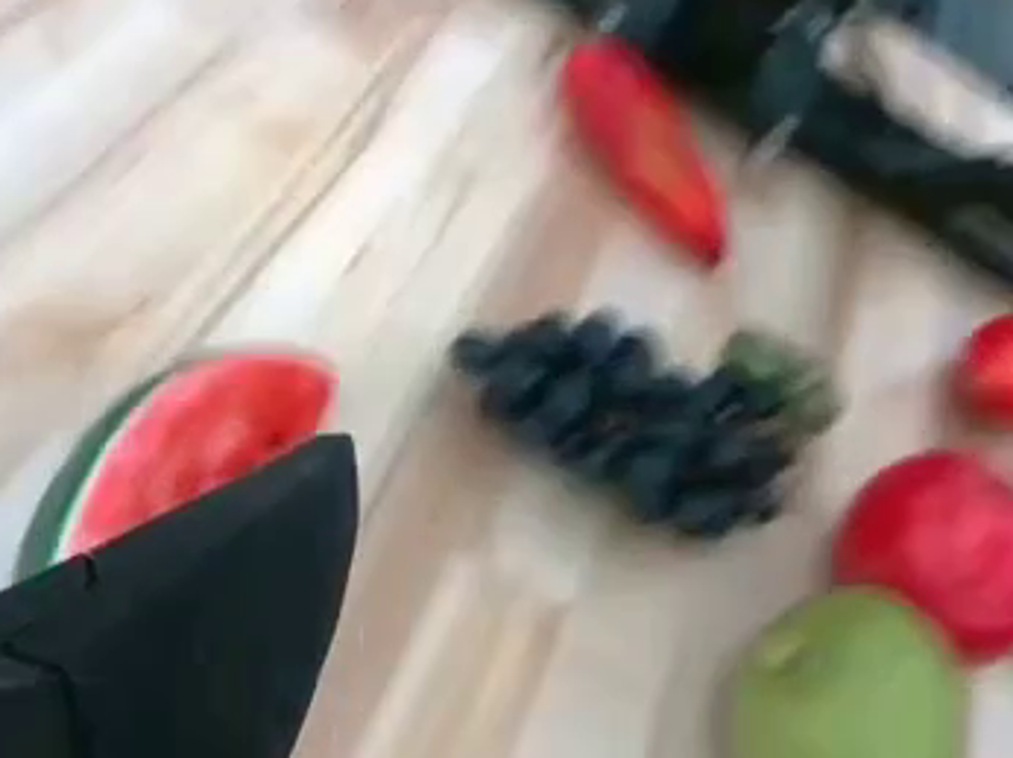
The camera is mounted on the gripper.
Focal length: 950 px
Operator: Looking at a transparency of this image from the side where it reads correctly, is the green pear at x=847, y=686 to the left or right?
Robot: right
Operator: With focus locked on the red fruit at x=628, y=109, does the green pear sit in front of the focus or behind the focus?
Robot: in front of the focus
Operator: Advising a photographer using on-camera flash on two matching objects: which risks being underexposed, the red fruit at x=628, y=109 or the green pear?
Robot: the red fruit
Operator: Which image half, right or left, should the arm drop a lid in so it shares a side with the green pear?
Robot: right
